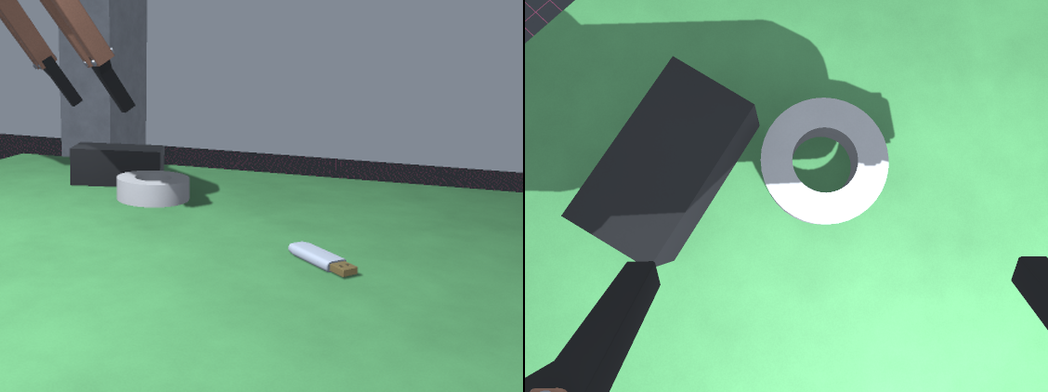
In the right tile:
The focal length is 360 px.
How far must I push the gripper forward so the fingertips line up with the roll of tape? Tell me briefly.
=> 0.085 m forward.
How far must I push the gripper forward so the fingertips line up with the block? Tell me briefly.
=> 0.057 m forward.
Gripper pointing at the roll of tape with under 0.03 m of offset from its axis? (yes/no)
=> yes
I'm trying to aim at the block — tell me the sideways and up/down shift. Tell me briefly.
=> 0.068 m to the left and 0.008 m up.
